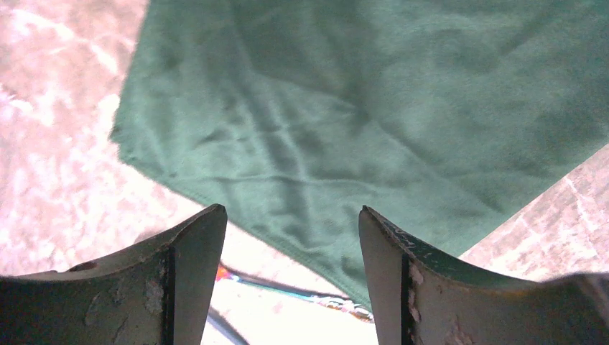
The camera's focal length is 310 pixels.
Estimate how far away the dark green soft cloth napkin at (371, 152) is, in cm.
19.2
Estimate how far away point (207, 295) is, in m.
0.12
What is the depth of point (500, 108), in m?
0.17
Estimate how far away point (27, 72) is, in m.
0.20
